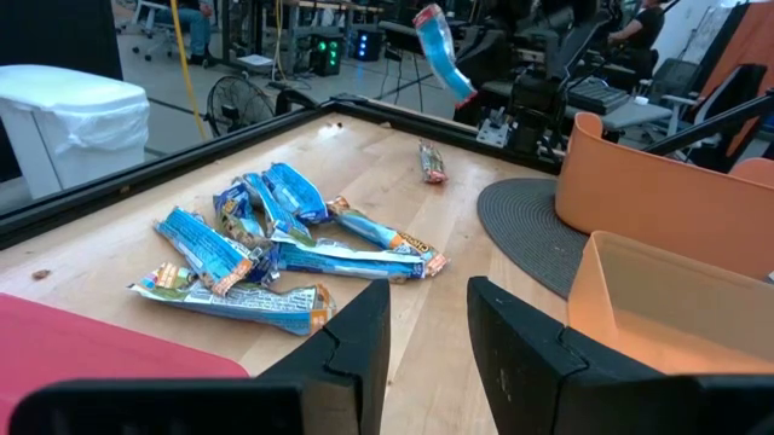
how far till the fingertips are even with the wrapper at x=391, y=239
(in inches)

9.3 in ahead.

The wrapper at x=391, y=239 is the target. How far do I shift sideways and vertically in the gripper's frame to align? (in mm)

Shift 10 mm left and 83 mm down.

